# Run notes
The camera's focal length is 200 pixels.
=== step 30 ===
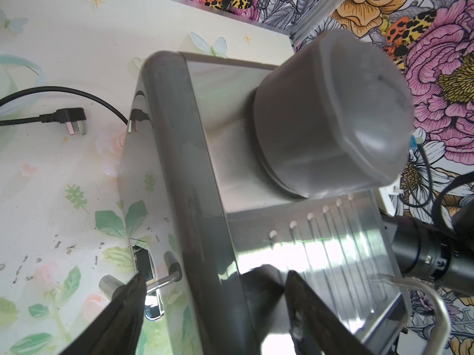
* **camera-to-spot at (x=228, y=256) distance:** 3.5 inches
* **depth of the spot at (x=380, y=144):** 3.4 inches
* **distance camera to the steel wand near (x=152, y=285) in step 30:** 5.0 inches
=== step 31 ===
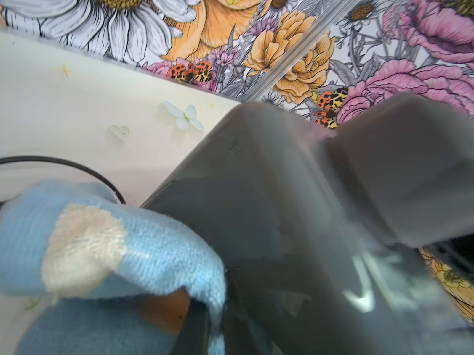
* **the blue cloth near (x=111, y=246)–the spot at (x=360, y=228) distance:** 4.2 inches
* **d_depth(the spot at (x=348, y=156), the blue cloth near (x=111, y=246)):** 1.5 inches
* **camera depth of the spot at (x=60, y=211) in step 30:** 10.1 inches
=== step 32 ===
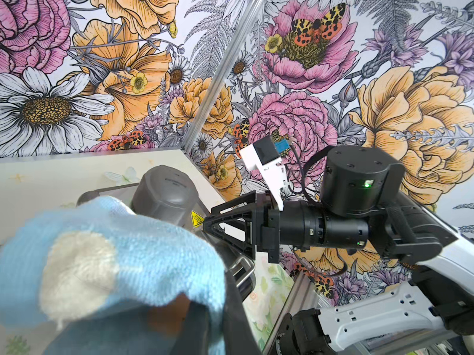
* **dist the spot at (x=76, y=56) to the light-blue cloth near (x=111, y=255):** 23.4 inches
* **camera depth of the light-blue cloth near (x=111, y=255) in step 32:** 2.8 inches
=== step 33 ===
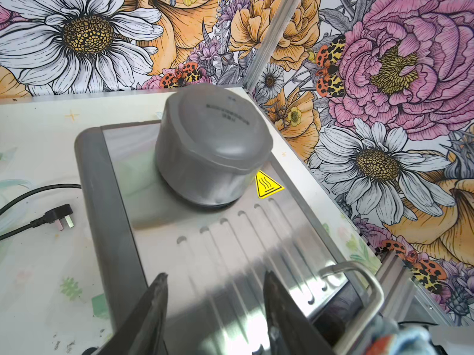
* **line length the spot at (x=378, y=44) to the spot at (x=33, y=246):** 32.8 inches
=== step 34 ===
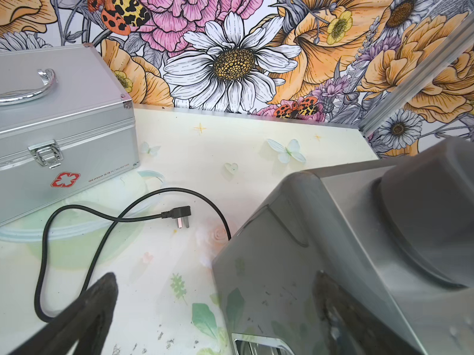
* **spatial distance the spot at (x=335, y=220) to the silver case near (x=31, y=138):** 13.1 inches
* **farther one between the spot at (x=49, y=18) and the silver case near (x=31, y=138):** the spot at (x=49, y=18)
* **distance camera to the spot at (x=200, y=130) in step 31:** 20.5 inches
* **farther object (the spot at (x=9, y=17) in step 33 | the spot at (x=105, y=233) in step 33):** the spot at (x=9, y=17) in step 33
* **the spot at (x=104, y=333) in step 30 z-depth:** 2.4 inches
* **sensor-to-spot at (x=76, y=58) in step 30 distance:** 12.1 inches
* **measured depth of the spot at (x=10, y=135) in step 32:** 17.5 inches
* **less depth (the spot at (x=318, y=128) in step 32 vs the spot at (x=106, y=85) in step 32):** the spot at (x=106, y=85) in step 32
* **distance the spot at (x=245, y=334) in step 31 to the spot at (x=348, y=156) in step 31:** 3.6 inches
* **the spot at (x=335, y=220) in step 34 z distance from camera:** 5.2 inches
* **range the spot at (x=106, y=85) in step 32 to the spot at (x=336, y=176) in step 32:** 24.9 inches
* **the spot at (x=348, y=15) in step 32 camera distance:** 24.3 inches
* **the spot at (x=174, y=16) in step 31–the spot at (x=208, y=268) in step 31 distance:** 20.6 inches
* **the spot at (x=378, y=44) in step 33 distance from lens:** 21.1 inches
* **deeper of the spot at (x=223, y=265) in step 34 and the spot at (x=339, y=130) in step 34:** the spot at (x=339, y=130) in step 34
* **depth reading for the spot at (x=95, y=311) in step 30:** 10.2 inches
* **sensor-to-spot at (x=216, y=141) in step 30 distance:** 4.0 inches
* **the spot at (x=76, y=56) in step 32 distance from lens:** 17.5 inches
